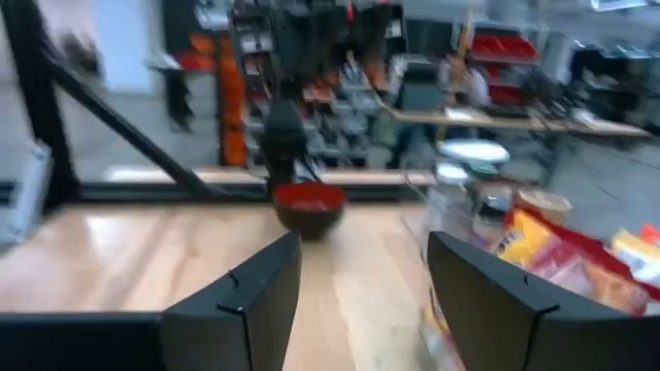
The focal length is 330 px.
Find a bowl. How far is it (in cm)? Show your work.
Position in the image: (307, 220)
Edges: (275, 210), (342, 210)
Apparent span = 342 - 275 = 67 px
Physical span: about 9.8 cm
Depth = focal length * physical span / apparent span = 330 * 9.8 / 67 = 48.3 cm
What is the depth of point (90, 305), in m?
0.358
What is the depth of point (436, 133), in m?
2.448
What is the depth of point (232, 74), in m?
2.444
